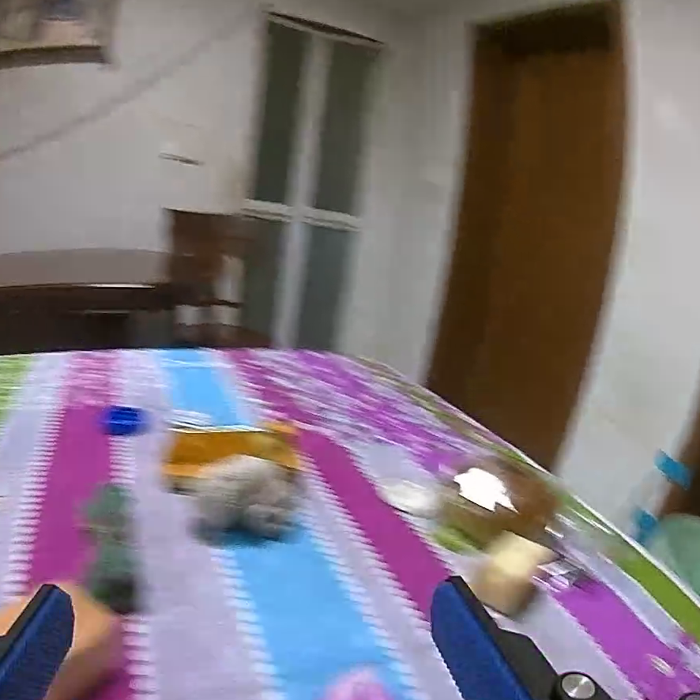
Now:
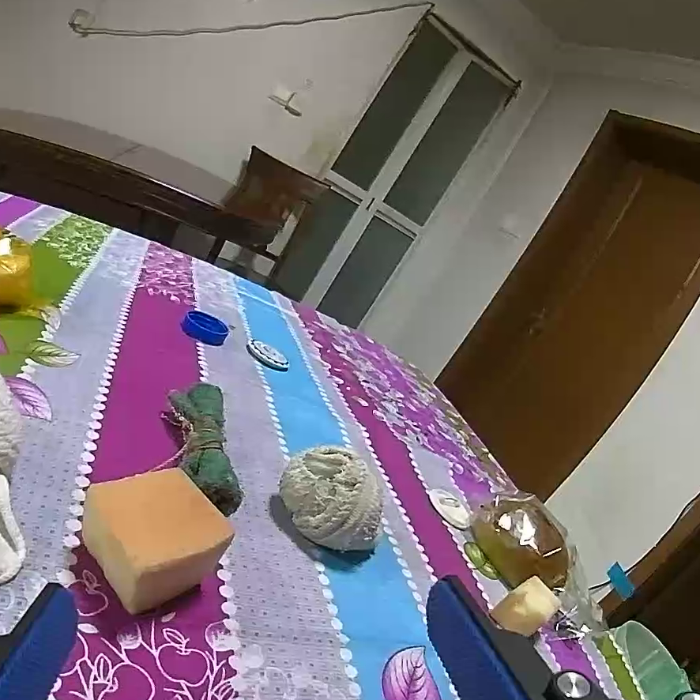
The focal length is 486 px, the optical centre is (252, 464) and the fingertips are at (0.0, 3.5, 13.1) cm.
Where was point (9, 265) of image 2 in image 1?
out of view
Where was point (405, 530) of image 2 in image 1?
[356, 543]
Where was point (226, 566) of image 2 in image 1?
[147, 645]
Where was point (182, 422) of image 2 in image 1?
[91, 527]
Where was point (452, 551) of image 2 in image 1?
[415, 545]
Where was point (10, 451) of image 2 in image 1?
out of view
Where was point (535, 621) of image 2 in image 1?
[517, 585]
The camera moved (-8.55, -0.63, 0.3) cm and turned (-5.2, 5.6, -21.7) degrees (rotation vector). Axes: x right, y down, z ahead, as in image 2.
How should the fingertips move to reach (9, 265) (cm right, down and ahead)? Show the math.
In image 1: out of view, so can't triangulate
Depth: about 27.0 cm
Right of the camera: about -15.8 cm
Down from the camera: about -13.0 cm
From the fingertips = (right, down, depth) - fingertips = (-15.8, -13.0, 27.0) - (0.0, 3.5, 13.1) = (-15.8, -16.5, 13.9) cm
Between the fingers? no
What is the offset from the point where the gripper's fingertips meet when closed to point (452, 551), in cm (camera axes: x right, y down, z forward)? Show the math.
In image 1: (415, 545)
Lens distortion: too large to triangulate
Depth: about 32.1 cm
Right of the camera: about 14.2 cm
Down from the camera: about 6.2 cm
From the fingertips = (right, down, depth) - fingertips = (14.2, 6.2, 32.1) - (0.0, 3.5, 13.1) = (14.2, 2.7, 19.0) cm
Between the fingers? no
